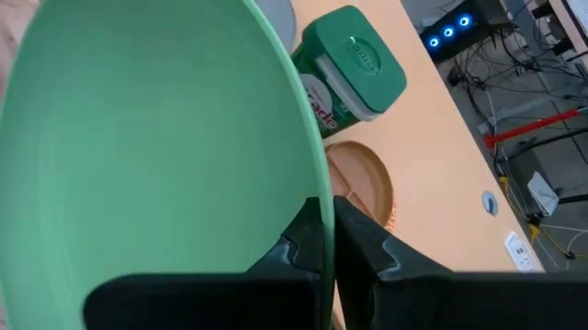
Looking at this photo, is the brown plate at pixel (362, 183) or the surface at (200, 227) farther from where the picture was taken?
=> brown plate at pixel (362, 183)
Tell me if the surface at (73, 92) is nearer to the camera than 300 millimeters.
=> Yes.
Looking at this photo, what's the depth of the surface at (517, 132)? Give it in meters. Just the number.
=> 2.437
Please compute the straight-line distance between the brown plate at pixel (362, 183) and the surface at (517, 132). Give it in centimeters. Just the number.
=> 252.5
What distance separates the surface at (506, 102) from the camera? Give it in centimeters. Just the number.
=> 274.7
